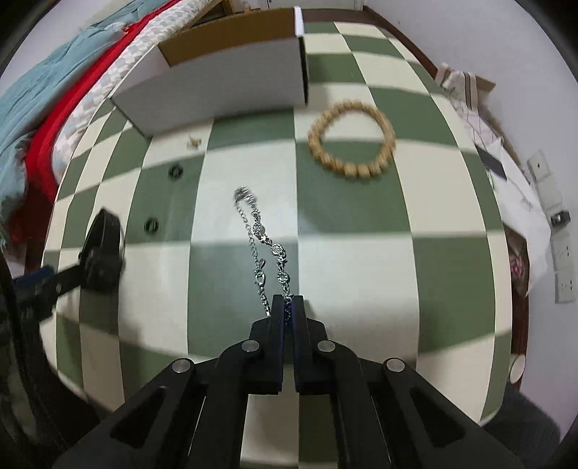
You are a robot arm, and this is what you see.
The distance from the camera to the surface at (117, 311) comes out to 5.6 inches.
The distance between the lens and the surface at (212, 391) is 2.0 inches.
Comparing the surface at (447, 123) with the surface at (377, 249), the nearer to the camera is the surface at (377, 249).
The depth of the surface at (323, 219) is 5.6 inches.
Between the surface at (365, 66) and the surface at (377, 249), the distance is 8.5 inches.
The distance from the camera to the surface at (365, 66) comes out to 7.2 inches.
The distance between the lens and the surface at (164, 327) is 5.3 inches.
